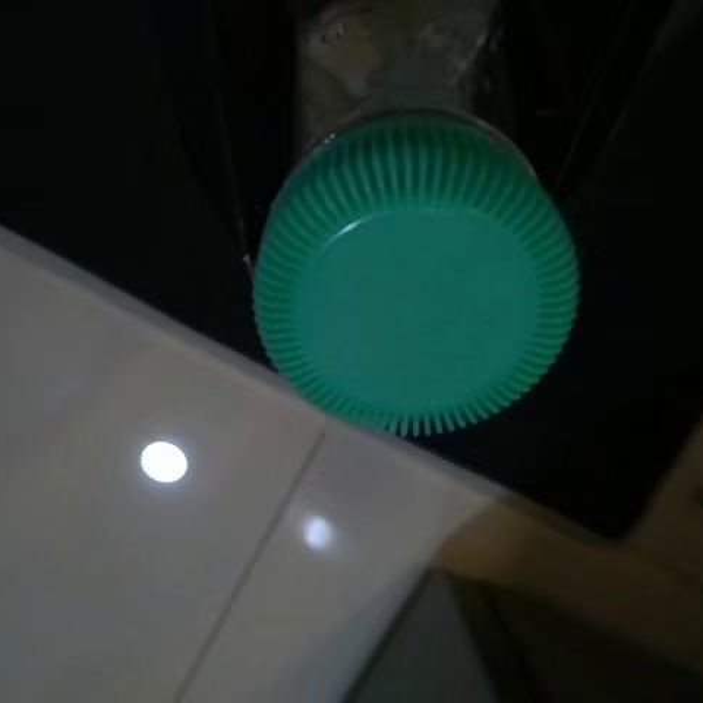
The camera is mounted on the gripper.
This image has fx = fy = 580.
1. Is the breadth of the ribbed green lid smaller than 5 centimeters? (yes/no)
yes
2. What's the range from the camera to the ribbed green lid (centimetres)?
6.4 centimeters
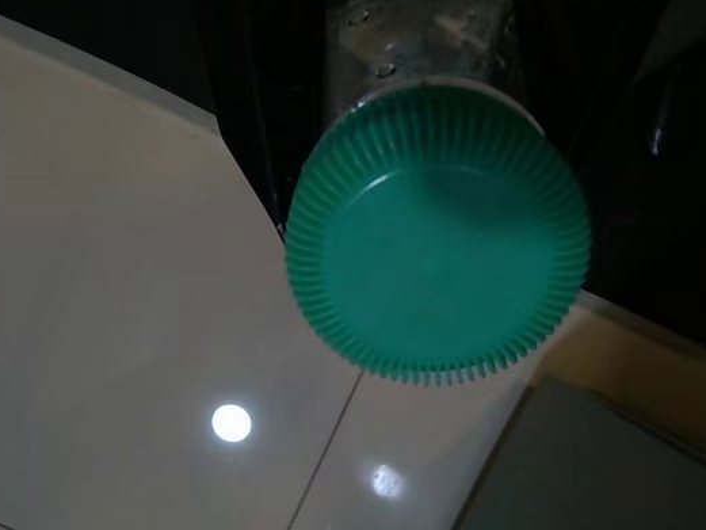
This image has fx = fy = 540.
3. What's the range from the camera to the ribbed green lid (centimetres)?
6.4 centimeters
